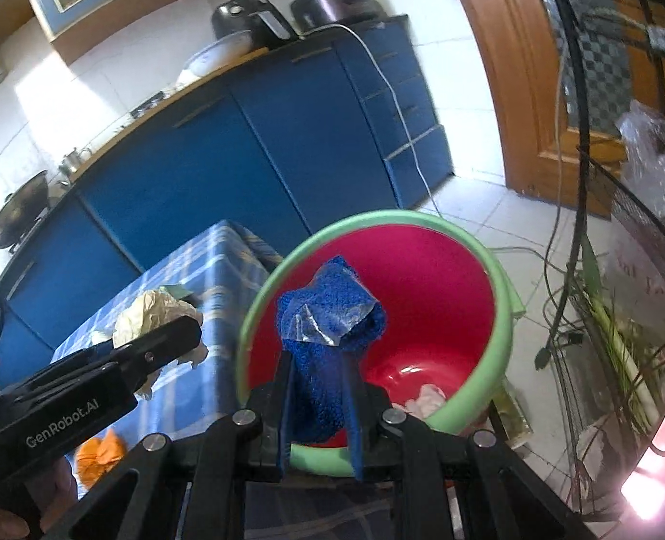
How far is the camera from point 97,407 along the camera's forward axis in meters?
0.067

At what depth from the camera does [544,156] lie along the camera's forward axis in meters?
0.785

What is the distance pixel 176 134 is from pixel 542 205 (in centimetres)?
122.8

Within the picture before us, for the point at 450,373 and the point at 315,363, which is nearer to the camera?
the point at 315,363

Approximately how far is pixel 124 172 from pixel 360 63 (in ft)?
2.581

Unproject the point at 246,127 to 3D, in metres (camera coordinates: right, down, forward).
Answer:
(-0.223, -0.380, 0.695)

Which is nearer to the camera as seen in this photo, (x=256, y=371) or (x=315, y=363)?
(x=315, y=363)

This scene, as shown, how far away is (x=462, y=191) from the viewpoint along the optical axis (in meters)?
1.165

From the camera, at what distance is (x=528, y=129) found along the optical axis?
76.7 cm

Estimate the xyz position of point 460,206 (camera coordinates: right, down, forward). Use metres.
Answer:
(0.521, -0.259, 1.104)

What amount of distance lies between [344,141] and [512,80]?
62.0cm

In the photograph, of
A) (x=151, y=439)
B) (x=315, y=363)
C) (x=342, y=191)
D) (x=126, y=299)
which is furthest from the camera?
(x=342, y=191)

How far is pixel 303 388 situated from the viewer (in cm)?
10.8

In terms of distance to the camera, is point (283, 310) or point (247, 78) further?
point (247, 78)

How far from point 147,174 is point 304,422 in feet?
2.330

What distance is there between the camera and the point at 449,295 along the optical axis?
0.970 feet

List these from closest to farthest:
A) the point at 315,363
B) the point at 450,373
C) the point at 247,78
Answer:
the point at 315,363 < the point at 450,373 < the point at 247,78

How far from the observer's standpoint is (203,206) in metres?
0.705

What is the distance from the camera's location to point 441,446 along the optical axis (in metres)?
0.066

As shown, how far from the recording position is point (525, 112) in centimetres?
72.7

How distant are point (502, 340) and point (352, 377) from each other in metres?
0.111

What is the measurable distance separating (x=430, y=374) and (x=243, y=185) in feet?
2.123

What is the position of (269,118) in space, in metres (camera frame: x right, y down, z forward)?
(-0.168, -0.416, 0.722)
